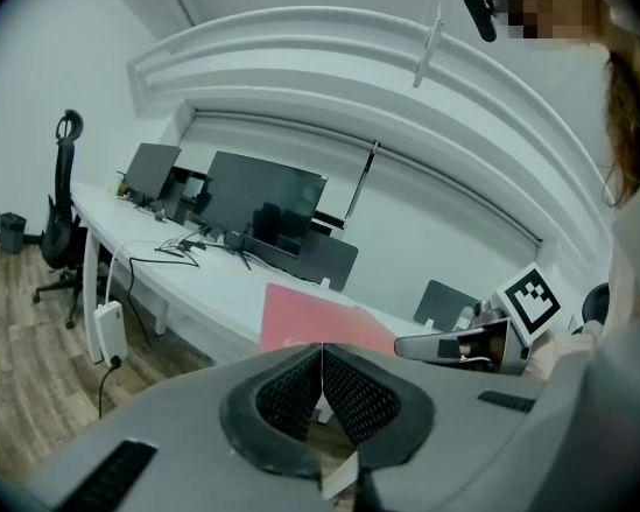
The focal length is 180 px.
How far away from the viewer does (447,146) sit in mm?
878

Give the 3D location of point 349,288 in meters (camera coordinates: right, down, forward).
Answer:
(0.189, 0.212, 1.120)

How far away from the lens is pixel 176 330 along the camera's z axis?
1013 millimetres

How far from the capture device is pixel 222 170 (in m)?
0.760

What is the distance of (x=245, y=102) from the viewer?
3.488 feet

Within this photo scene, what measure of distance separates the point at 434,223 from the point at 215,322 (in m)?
1.308

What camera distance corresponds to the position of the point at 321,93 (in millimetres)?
980

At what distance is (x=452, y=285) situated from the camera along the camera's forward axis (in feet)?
3.466

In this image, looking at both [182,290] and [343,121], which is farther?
[343,121]

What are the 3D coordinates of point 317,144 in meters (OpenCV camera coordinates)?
(-0.018, -0.823, 1.166)

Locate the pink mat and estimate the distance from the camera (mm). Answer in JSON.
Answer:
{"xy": [321, 318], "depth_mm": 473}

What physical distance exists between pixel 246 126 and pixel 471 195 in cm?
186.5

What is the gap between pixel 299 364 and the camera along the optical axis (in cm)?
8.5

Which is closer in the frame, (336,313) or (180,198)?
(336,313)

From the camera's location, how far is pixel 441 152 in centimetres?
89.5

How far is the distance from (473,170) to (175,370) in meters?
2.222

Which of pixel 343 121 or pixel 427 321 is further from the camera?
pixel 343 121

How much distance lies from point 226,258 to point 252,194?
304mm
